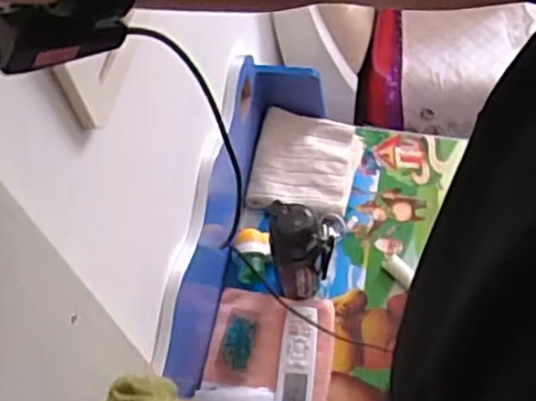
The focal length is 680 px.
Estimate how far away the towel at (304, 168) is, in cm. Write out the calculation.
Endpoints: (254, 155), (354, 179)
Real size ≈ 17.5 cm
Apparent size = √((354 - 254)² + (179 - 155)²) = 103 px
Distance = focal length · real size / apparent size = 680 · 17.5 / 103 = 115.5 cm
